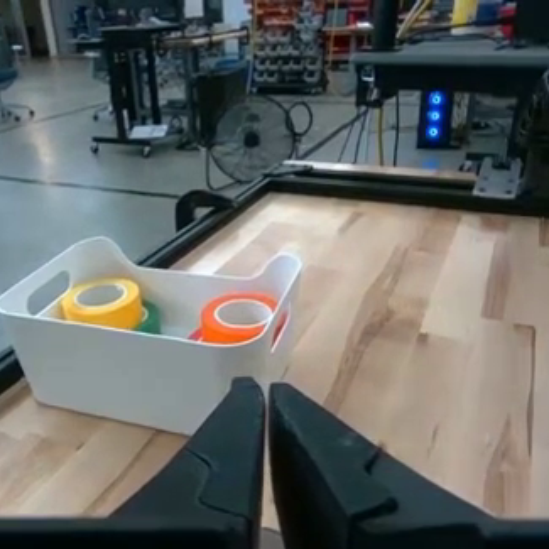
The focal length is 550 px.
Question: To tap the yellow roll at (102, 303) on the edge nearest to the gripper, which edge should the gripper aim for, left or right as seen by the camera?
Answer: right

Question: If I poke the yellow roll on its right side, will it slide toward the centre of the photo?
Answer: no

